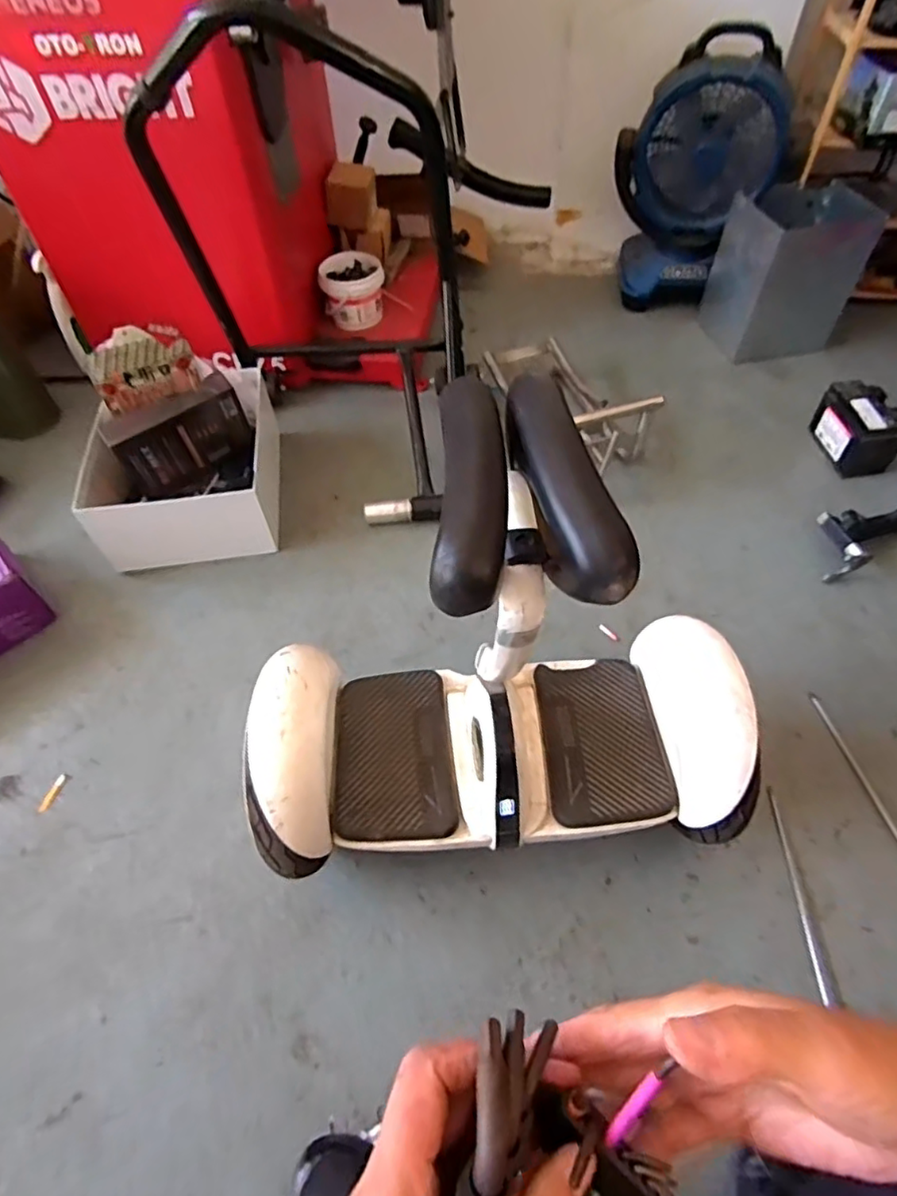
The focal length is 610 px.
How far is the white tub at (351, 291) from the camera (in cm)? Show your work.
Endpoints: (351, 250), (351, 332)
Physical span ≈ 18.3 cm
Apparent span = 332 - 250 = 82 px
Distance = focal length × physical span / apparent span = 610 × 18.3 / 82 = 136.1 cm
